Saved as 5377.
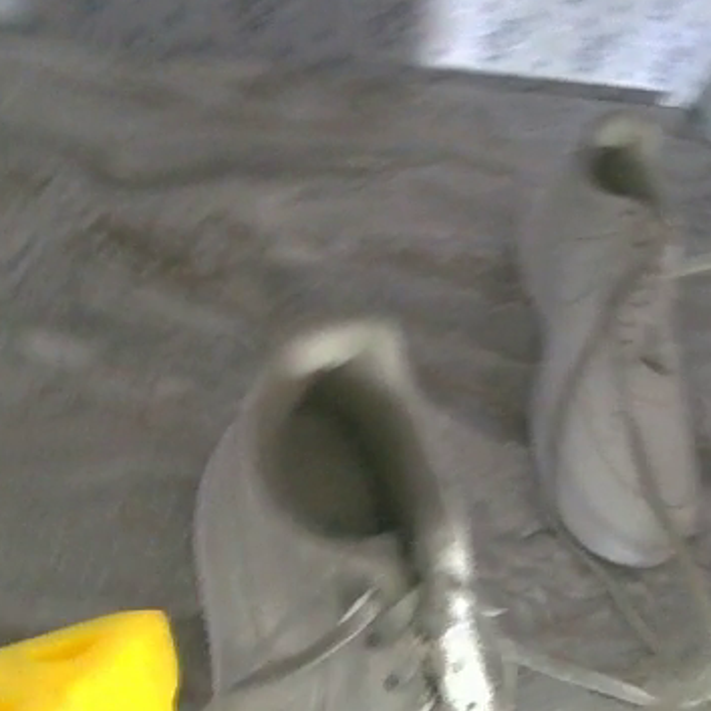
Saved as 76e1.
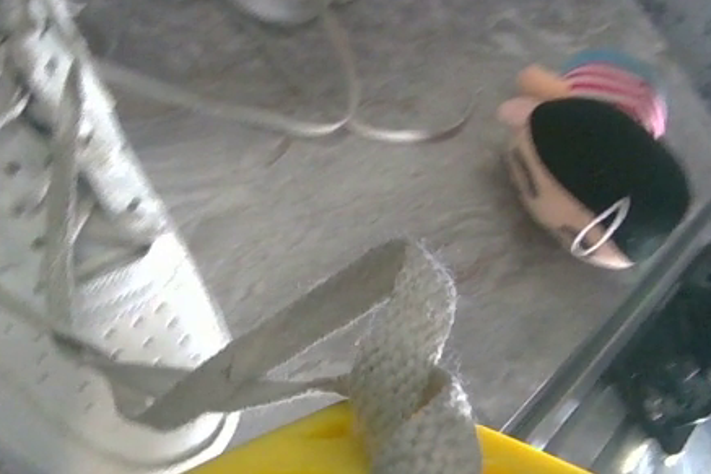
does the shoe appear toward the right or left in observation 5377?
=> right
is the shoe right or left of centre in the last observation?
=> left
